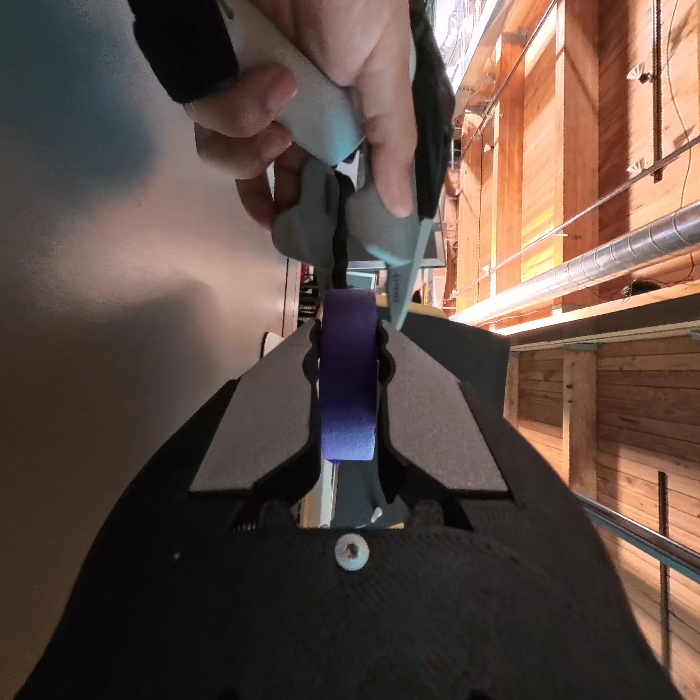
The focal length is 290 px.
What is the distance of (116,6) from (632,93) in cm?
445.4

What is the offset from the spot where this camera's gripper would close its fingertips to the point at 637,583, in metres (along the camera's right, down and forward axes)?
(2.403, 1.962, 2.301)

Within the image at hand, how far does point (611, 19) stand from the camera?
310.3cm

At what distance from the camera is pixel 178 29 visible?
9.8cm

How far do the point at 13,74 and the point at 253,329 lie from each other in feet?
0.814

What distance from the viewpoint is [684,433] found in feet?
7.174

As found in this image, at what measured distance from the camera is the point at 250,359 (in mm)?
318

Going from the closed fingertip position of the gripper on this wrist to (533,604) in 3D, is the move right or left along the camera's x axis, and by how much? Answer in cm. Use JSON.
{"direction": "right", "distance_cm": 2.8}

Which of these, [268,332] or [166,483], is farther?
[268,332]

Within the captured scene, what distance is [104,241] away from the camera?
113 mm

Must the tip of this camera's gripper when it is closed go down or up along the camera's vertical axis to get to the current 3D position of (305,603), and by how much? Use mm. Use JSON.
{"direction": "down", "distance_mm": 52}

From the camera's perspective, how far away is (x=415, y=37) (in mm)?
135

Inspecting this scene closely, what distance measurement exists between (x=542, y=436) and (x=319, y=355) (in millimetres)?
4403

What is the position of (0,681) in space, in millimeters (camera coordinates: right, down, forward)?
(-101, 96, 85)

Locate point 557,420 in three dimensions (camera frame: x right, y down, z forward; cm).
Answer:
(241.2, 82.0, 341.2)

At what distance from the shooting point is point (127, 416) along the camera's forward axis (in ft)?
0.429

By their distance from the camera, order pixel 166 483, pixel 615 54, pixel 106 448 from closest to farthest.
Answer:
pixel 166 483, pixel 106 448, pixel 615 54

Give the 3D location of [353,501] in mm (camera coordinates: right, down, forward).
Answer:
(5, 182, 351)

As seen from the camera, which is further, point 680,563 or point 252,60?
point 680,563

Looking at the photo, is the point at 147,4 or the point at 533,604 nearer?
the point at 533,604

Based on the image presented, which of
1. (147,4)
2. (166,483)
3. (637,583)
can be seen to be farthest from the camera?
(637,583)

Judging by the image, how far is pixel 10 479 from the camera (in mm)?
84

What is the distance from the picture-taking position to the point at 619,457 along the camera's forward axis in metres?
2.662

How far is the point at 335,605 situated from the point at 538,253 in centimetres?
481.7

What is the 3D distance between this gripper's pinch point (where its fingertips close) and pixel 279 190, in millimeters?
86

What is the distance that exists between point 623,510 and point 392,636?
3.784 m
